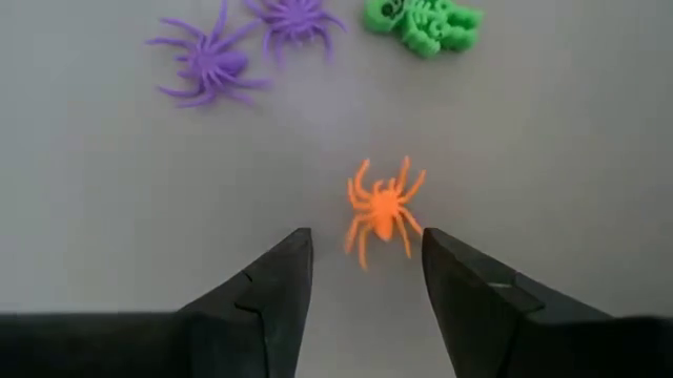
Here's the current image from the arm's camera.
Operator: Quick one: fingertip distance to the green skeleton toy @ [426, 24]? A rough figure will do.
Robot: Looks like 7 cm.
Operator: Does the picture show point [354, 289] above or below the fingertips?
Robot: In the picture, point [354, 289] is below the fingertips.
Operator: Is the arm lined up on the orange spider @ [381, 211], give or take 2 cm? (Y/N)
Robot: Y
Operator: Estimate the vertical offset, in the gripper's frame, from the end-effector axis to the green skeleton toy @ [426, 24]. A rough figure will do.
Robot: It's 7 cm up.
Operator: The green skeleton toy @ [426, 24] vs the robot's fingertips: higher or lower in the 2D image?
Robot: In the 2D image, the green skeleton toy @ [426, 24] appears higher than the robot's fingertips.
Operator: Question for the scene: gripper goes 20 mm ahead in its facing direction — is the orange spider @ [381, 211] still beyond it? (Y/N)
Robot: N
